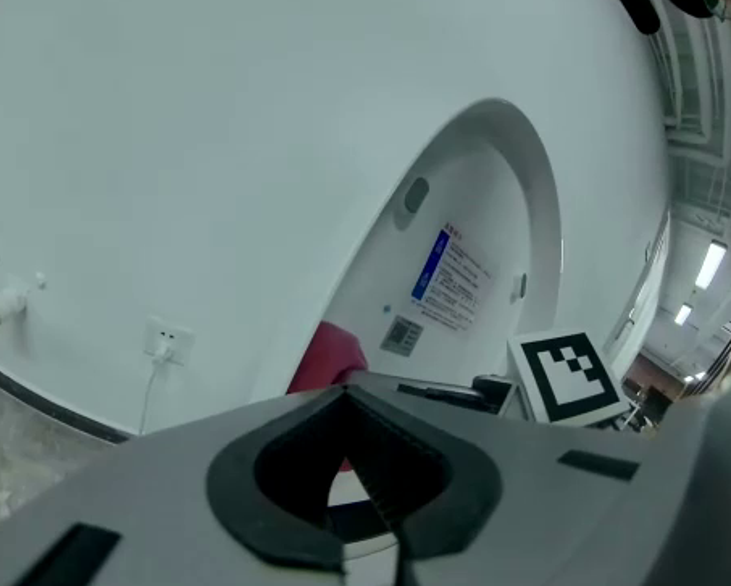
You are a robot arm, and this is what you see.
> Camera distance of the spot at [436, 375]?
About 33 centimeters.
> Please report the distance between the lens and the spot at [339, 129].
Close to 31 centimeters.
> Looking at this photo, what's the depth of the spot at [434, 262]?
26 centimeters from the camera.
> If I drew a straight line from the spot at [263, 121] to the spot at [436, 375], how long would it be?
Approximately 43 centimeters.
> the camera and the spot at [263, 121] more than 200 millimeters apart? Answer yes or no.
Yes
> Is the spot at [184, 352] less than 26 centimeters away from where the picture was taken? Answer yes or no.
No
